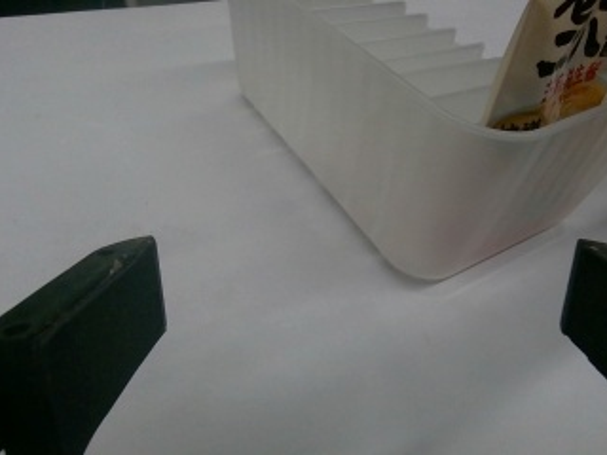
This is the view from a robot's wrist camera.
Point to the pouch, then give the depth in mm. It may not be in the frame, in which case answer 'not visible'. -> (575, 57), 156 millimetres
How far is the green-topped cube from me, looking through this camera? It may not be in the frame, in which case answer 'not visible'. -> not visible
